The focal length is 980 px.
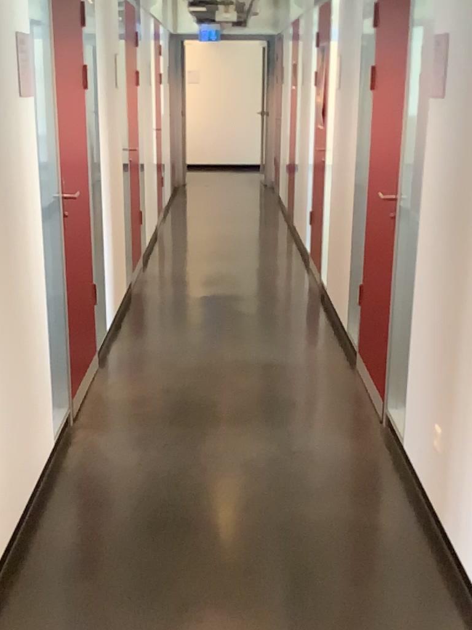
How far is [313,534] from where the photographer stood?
3.47 meters

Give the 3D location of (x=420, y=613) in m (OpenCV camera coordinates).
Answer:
(0.56, 0.91, 2.93)

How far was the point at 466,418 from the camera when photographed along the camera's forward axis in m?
3.18

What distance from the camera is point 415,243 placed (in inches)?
155

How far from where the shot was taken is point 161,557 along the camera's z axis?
10.9 ft

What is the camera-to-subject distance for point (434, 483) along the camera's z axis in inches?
140

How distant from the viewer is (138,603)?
300 centimetres

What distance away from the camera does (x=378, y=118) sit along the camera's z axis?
4842 millimetres

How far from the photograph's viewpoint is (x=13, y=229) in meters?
3.40

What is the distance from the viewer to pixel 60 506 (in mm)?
3735
